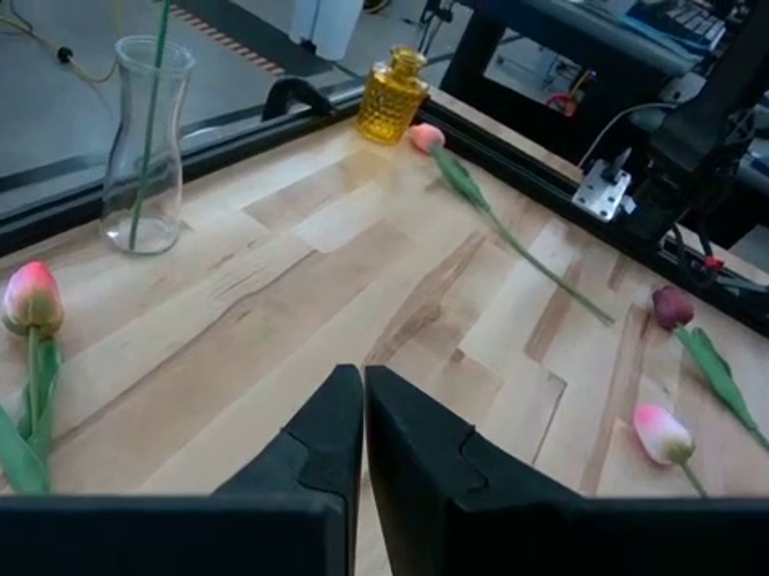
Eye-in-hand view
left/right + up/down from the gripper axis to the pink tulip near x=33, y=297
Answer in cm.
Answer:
17.3 cm left / 4.8 cm down
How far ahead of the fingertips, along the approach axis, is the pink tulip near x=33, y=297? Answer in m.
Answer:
Approx. 0.182 m
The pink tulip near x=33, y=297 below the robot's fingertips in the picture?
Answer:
No
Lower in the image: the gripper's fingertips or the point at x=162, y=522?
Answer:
The point at x=162, y=522
